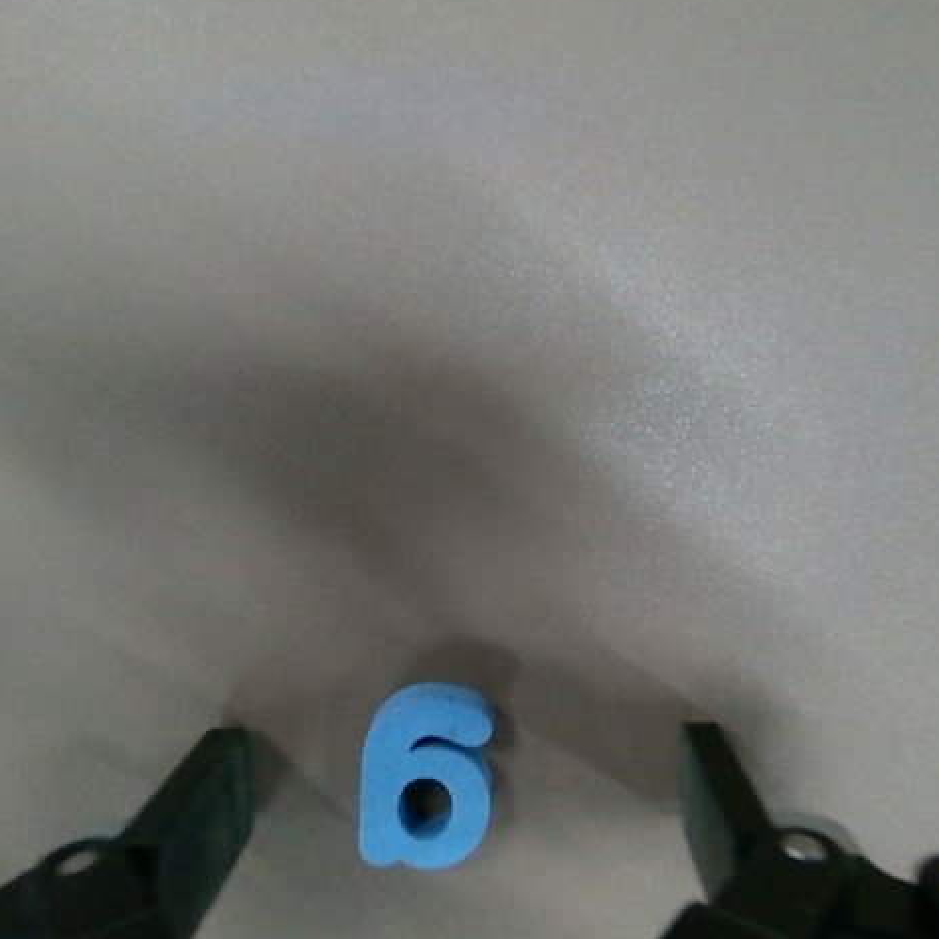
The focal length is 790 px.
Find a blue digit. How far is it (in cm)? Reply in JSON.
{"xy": [430, 729], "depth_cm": 13.8}
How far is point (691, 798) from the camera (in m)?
0.14
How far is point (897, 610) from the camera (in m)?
0.14
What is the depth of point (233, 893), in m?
0.15
